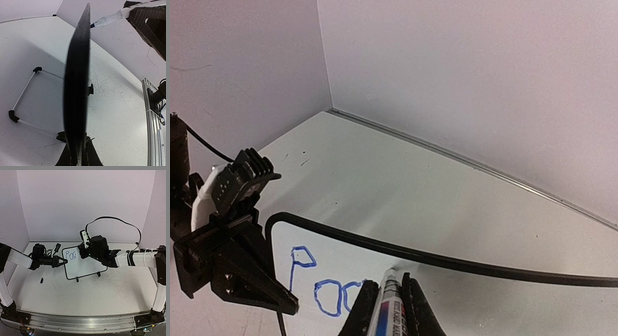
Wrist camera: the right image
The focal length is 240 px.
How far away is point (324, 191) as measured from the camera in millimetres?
460

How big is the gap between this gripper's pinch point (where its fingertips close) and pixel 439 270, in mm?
44

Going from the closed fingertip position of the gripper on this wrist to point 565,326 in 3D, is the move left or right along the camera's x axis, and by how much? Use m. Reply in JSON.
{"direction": "right", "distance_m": 0.121}

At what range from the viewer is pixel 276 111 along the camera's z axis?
0.601m

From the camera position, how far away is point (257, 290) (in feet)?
0.564

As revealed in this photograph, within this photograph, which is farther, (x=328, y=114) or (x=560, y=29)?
(x=328, y=114)

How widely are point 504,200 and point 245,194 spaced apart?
0.420 m

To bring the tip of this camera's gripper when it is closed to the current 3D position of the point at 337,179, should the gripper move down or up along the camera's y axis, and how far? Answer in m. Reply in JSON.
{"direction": "up", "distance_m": 0.030}

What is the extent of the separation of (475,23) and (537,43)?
0.115m

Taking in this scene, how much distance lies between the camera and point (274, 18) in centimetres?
47.3

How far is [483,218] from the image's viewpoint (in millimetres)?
393

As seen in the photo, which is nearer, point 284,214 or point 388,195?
point 284,214

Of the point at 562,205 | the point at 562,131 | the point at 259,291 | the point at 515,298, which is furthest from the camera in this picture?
the point at 562,205

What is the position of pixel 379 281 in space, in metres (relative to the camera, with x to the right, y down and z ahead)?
(-0.006, 0.071, 0.141)

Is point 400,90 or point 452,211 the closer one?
point 452,211

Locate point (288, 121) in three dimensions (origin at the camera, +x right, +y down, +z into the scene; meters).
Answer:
(-0.289, -0.137, 0.649)

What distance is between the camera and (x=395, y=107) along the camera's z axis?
59.8 centimetres

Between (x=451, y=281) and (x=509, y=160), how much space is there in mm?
413

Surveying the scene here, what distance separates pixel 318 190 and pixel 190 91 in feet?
1.199

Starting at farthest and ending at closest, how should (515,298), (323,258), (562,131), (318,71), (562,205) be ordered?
(318,71) → (562,205) → (562,131) → (323,258) → (515,298)

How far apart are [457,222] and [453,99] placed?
0.252 metres

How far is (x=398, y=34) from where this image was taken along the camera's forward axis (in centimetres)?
46.5

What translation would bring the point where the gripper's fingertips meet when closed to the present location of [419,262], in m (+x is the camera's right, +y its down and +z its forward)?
(0.015, 0.003, 0.036)

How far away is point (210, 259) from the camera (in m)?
0.147

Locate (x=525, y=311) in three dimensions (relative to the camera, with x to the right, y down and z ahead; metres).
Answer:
(0.086, 0.090, 0.118)

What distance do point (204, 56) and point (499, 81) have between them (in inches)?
23.77

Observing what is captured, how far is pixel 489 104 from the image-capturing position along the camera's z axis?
42.9 centimetres
